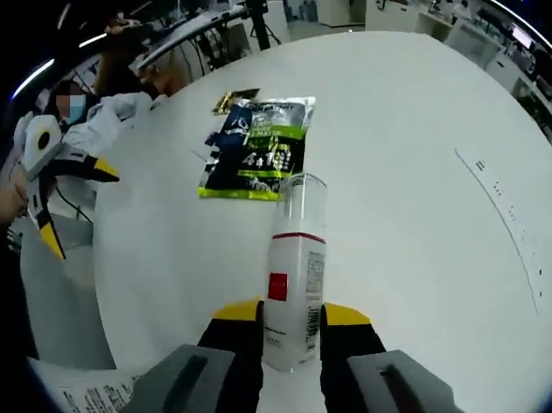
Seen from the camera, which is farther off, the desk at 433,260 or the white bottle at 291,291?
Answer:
the desk
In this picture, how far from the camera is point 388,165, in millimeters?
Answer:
181 mm
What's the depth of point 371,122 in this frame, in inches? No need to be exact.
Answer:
8 in
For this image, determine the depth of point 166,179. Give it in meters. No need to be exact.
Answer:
0.24 m
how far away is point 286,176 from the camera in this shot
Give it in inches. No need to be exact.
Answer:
8 in
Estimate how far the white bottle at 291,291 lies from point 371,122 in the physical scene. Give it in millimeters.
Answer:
219 mm
